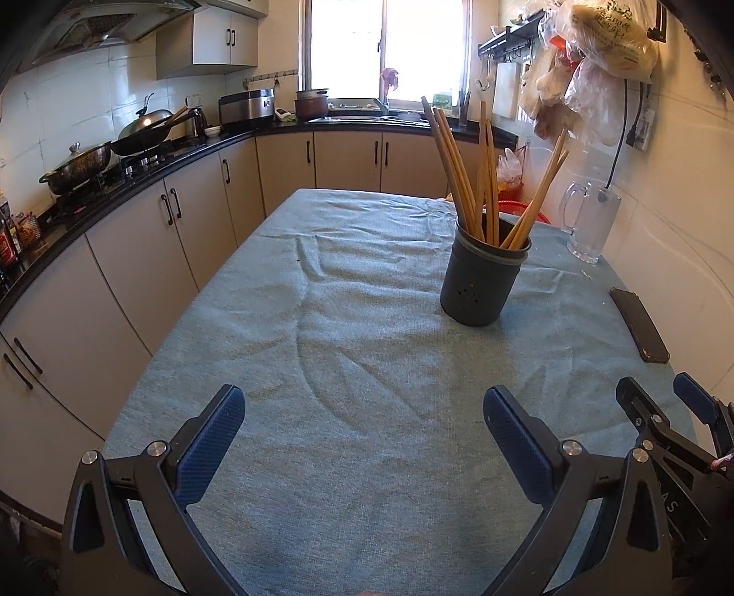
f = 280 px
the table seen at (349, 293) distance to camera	325 mm
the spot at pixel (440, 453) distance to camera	192 mm
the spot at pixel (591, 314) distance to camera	318 mm
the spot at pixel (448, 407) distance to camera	223 mm
